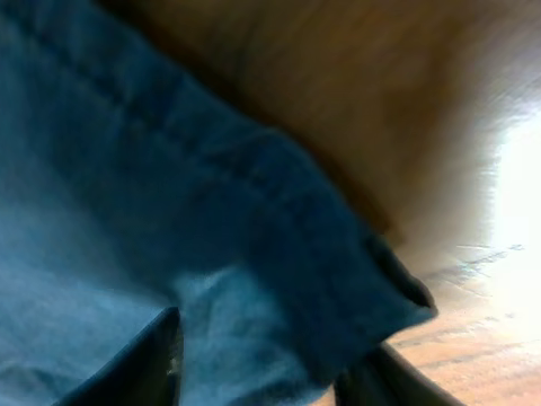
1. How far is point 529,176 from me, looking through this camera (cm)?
Looks like 6.2 centimetres.
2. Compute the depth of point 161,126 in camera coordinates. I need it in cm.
7.0 centimetres from the camera.
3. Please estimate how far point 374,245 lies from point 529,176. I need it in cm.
About 2.9 centimetres apart.
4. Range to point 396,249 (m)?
Roughly 0.076 metres.
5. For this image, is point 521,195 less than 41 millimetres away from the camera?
No.
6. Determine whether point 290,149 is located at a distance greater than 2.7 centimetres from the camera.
Yes.
